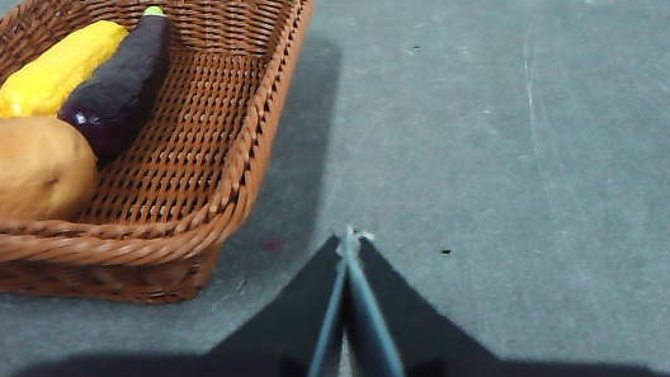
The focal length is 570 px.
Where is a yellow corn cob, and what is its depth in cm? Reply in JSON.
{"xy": [34, 90], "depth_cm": 31.4}
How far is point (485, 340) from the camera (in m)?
0.25
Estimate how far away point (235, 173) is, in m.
0.24
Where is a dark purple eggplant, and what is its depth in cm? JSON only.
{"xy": [111, 105], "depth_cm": 30.9}
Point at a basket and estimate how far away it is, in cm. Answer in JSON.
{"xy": [179, 192], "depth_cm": 30.9}
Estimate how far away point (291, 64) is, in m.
0.34
